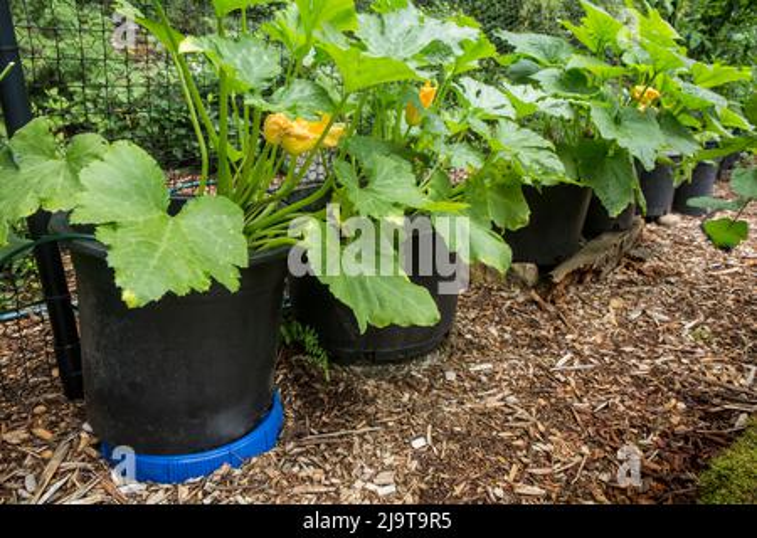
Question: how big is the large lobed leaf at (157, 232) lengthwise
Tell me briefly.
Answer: It's 30 centimetres long.

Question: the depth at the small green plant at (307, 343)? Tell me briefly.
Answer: It's about 207 centimetres away.

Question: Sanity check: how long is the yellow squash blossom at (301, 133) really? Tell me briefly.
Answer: Probably 15 centimetres.

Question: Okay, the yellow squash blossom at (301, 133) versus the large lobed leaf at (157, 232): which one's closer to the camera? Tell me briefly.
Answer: The large lobed leaf is closest.

